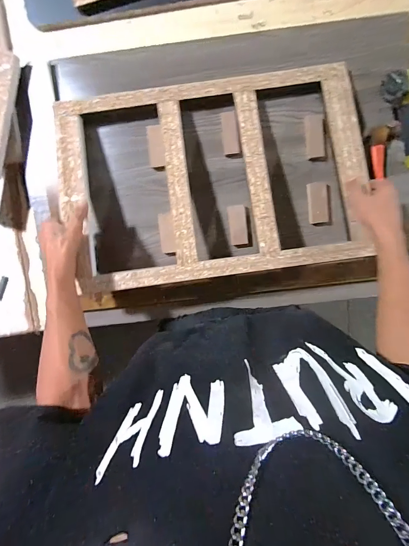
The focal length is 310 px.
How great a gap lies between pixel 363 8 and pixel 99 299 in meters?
0.79

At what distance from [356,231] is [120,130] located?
1.594 feet

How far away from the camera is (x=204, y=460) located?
8.63 inches

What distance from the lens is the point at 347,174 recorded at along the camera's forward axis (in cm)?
55.9

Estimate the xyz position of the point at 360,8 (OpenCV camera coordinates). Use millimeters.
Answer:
(312, -527, 613)

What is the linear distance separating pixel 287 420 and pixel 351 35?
0.68 m

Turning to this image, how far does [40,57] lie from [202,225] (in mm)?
446

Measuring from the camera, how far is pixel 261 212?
0.56 m

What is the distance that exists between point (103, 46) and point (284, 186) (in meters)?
0.46

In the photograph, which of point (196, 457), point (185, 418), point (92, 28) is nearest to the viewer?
point (196, 457)

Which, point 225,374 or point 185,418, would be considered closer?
point 185,418

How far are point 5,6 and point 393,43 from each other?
748 millimetres

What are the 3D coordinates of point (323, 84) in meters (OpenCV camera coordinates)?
(0.223, -0.354, 0.576)

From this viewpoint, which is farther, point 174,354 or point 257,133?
point 257,133

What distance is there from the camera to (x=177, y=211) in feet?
1.84

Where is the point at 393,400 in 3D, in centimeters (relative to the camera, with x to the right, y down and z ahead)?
(17.2, 11.6, 27.9)

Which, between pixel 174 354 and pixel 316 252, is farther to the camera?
pixel 316 252

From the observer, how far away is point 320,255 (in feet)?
1.81

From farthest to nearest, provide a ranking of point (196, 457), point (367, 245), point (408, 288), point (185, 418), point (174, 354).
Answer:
1. point (367, 245)
2. point (408, 288)
3. point (174, 354)
4. point (185, 418)
5. point (196, 457)

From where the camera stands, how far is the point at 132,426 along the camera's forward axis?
0.28m

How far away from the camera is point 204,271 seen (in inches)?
21.69

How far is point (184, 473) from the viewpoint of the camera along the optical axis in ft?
0.70

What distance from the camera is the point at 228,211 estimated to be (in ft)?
2.09
